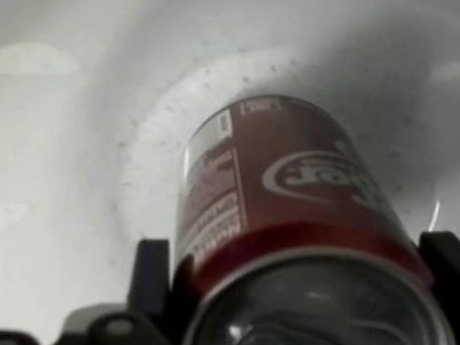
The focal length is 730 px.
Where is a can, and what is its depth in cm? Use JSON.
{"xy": [302, 279], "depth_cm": 13.8}
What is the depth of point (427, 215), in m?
0.238
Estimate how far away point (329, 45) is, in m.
0.219
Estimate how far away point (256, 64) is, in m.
0.226
